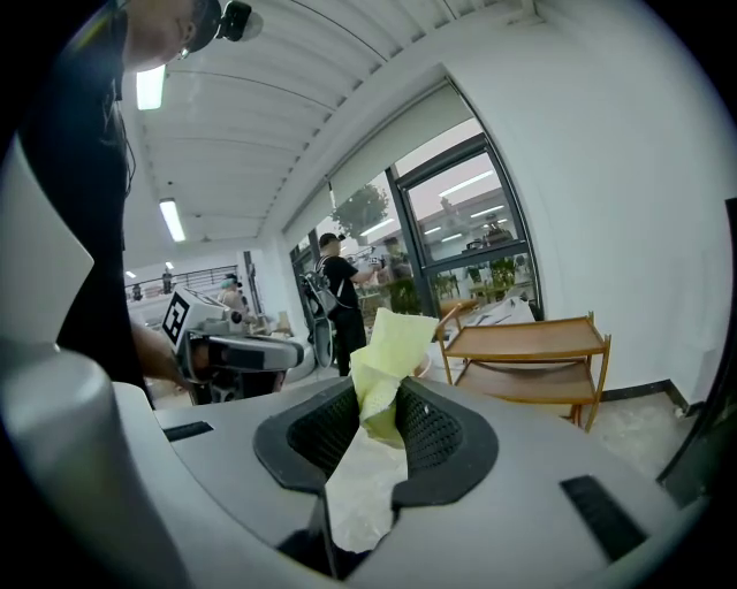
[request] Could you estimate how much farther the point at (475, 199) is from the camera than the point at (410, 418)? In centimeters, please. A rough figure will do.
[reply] 104 cm
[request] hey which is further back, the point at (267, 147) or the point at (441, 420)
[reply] The point at (267, 147)
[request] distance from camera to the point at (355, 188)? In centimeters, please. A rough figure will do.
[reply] 173 cm
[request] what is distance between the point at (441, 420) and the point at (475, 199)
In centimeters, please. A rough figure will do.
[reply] 149 cm
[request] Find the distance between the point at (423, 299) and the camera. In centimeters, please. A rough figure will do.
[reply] 151 cm
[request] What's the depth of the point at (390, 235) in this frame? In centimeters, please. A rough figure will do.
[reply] 170 cm
